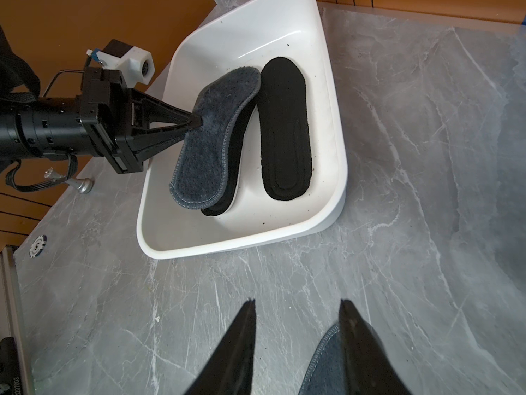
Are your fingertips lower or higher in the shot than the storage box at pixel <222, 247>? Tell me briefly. The fingertips are lower in the shot.
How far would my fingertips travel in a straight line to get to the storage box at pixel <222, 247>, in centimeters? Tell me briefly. Looks like 14.8 cm.
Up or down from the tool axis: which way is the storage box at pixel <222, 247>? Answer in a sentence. Move down.
